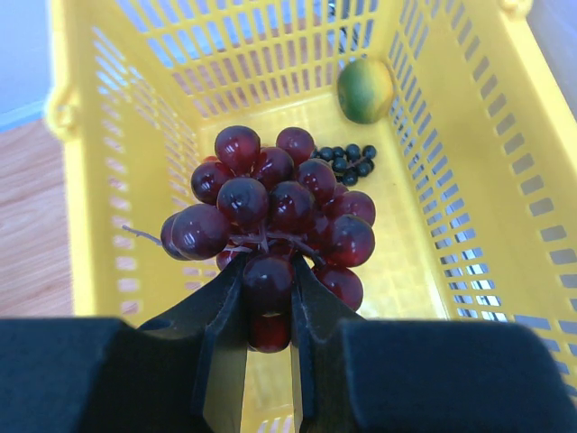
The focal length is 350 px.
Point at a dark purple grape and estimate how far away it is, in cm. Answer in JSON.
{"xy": [201, 229], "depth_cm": 11.1}
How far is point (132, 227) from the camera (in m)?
0.27
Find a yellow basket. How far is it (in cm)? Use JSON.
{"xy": [471, 185], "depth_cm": 30.2}
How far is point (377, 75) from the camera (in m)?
0.40
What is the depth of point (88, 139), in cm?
24.7
